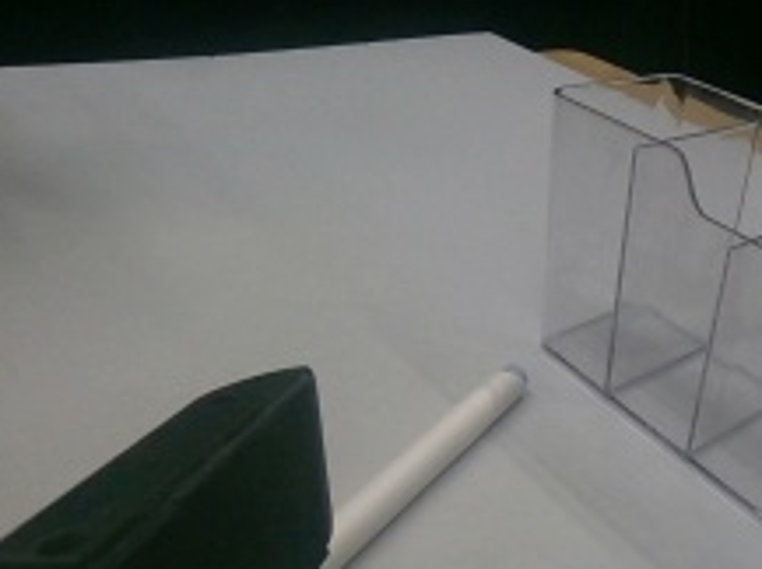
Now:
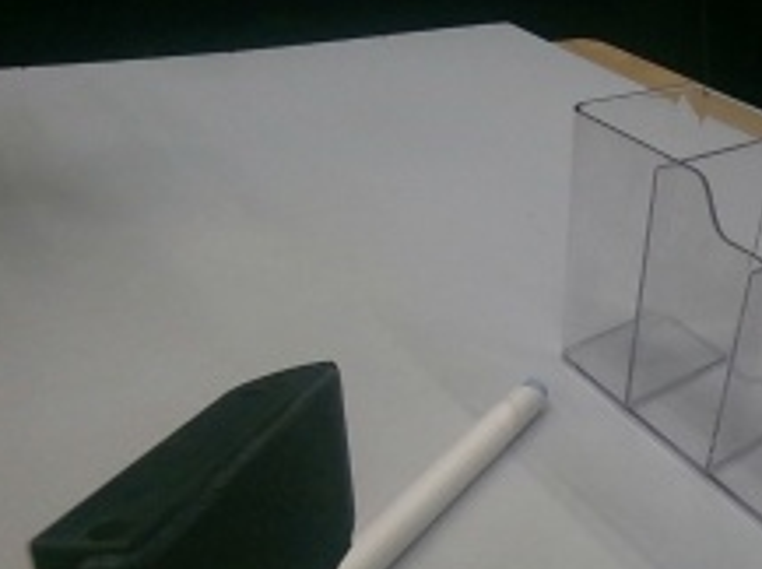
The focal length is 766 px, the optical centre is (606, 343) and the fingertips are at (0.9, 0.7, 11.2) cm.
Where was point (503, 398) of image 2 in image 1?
[483, 384]
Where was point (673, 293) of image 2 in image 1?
[652, 284]
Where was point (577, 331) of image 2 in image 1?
[558, 322]
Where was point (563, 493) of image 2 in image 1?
[542, 475]
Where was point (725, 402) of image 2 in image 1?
[704, 388]
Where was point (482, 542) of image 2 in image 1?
[461, 521]
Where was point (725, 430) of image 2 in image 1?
[704, 415]
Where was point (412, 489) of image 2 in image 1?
[391, 469]
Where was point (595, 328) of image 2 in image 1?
[575, 318]
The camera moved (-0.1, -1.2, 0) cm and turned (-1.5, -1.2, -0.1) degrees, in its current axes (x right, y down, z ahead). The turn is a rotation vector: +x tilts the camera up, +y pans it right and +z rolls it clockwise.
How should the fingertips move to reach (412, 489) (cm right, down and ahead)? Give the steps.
In image 1: (391, 469)
Lens distortion: small
With the camera's turn undone = (391, 469) rotated by (1.5, 1.2, 0.1) degrees = (409, 447)
Shift in y = 447 − 489 = -42 px
Pixels from centre = 447 − 343 = 104 px
Depth = (focal length × move down − pixels from centre × move ahead) / shift = (766 × (-1.2) − 104 × 0) / (-42) = (-919.2 − 0) / (-42) = -919.2 / (-42) = 21.9 cm
Right of the camera = (x − centre x) × depth / focal length = (412 − 606) × 21.9 / 766 = -5.5 cm
Down from the camera = (y − centre y) × depth / focal length = (489 − 343) × 21.9 / 766 = 4.2 cm
Offset = (right, down, depth) − fingertips = (-5.5, 4.2, 21.9) − (0.9, 0.7, 11.2) = (-6.4, 3.5, 10.7) cm
Between the fingers? no
